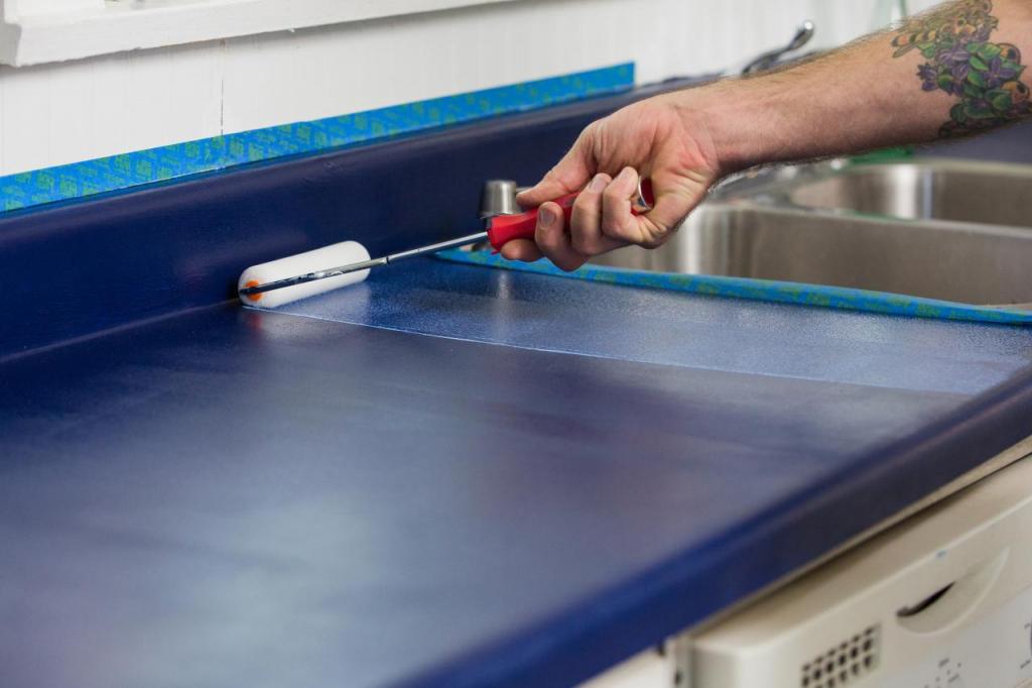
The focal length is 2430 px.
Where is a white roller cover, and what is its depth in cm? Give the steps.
Location: (301, 268)
Opposite edges: (238, 289), (369, 255)
Span in the image = √((369 − 238)² + (289 − 255)²) = 135 px
True span ≈ 10.3 cm
Depth = focal length × true span ÷ span in the image = 2430 × 10.3 ÷ 135 = 185.4 cm
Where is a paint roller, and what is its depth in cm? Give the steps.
Location: (358, 257)
Opposite edges: (241, 292), (646, 183)
Span in the image = √((646 − 241)² + (292 − 183)²) = 419 px
True span ≈ 31.9 cm
Depth = focal length × true span ÷ span in the image = 2430 × 31.9 ÷ 419 = 185.0 cm
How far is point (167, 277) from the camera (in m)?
1.81
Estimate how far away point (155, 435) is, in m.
1.54
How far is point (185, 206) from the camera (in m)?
1.81
